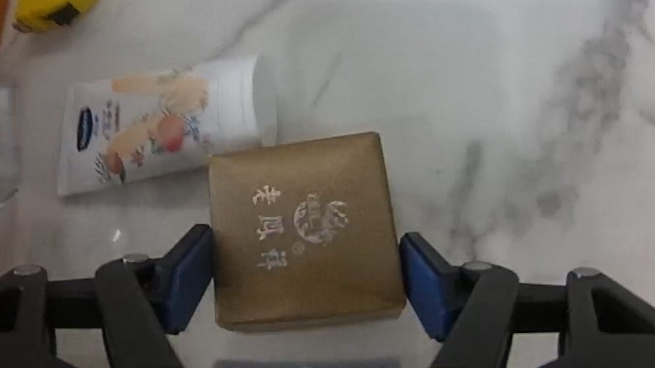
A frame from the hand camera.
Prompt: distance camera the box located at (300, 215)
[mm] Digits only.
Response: 134

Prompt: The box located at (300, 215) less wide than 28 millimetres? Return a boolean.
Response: False

